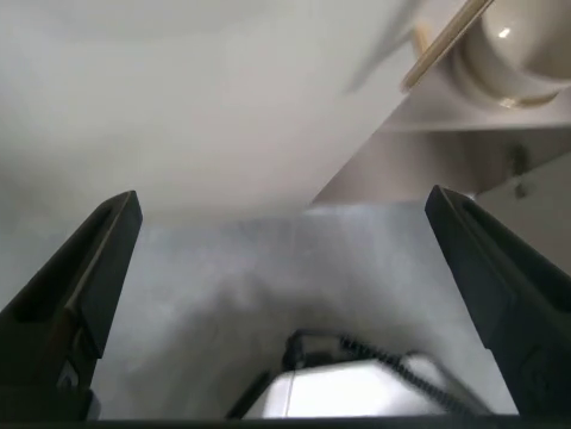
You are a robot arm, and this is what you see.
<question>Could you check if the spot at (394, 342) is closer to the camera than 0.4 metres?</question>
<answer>no</answer>
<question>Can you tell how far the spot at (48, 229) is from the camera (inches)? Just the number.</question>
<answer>20.7</answer>
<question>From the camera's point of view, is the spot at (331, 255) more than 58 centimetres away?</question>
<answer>yes</answer>
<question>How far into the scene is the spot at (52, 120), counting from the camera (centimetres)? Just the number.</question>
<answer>28.3</answer>
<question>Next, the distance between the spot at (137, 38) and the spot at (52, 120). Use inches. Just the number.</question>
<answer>4.5</answer>
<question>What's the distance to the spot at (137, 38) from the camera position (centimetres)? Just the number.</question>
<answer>22.0</answer>
